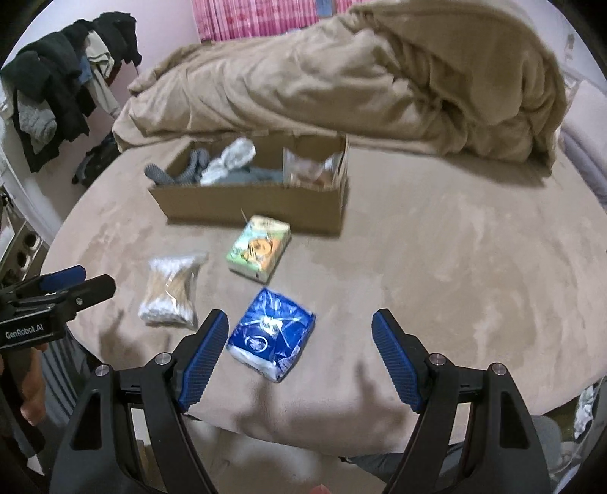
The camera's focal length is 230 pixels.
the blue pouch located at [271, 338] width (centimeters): 6.1
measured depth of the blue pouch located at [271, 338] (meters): 0.190
